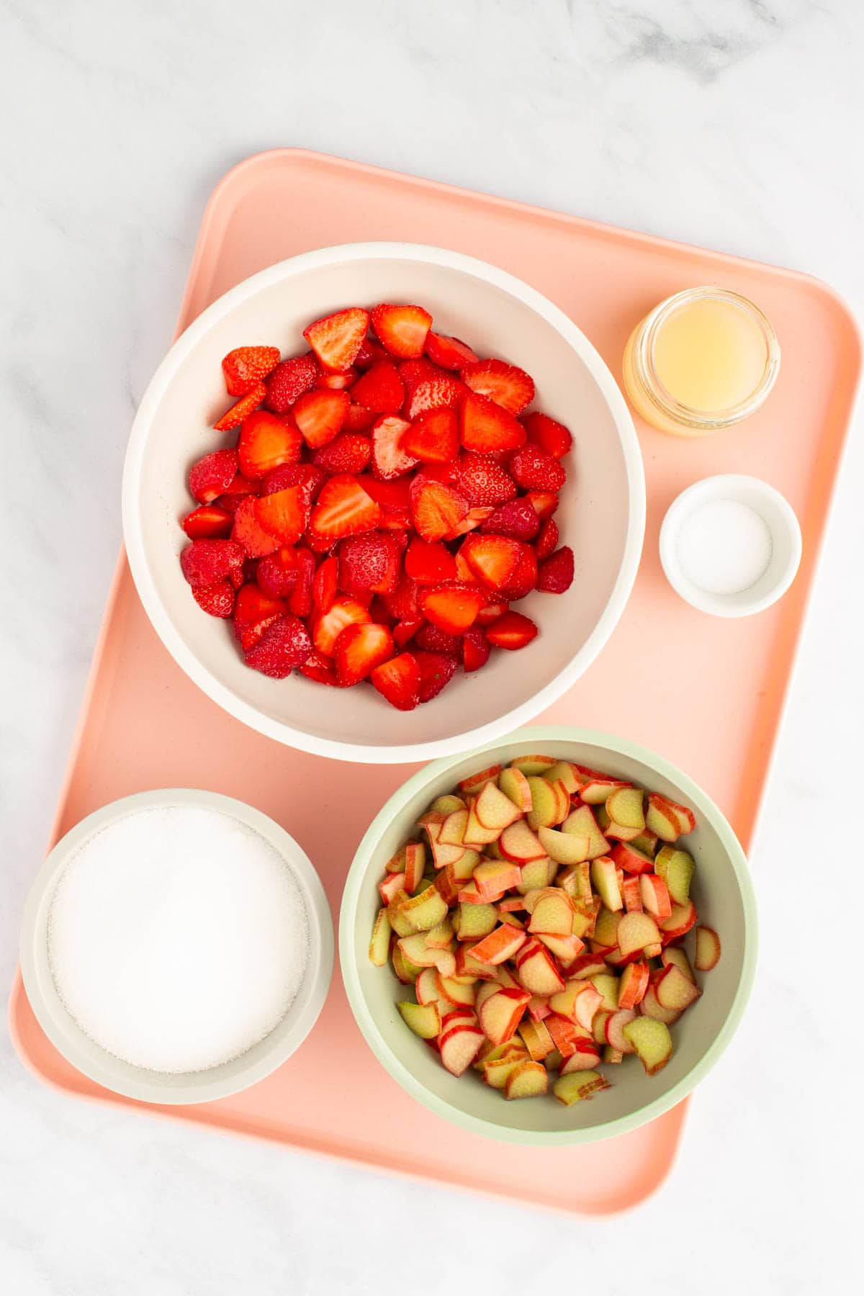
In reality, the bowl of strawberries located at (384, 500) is 0.235 m wide.
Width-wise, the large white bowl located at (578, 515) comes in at 0.231 m.
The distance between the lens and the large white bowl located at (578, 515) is 0.662 m.
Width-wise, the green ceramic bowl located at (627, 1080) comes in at 0.185 m.
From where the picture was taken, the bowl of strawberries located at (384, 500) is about 0.654 m away.
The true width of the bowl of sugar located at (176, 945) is 0.147 m.
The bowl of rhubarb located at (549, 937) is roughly 0.191 m across.
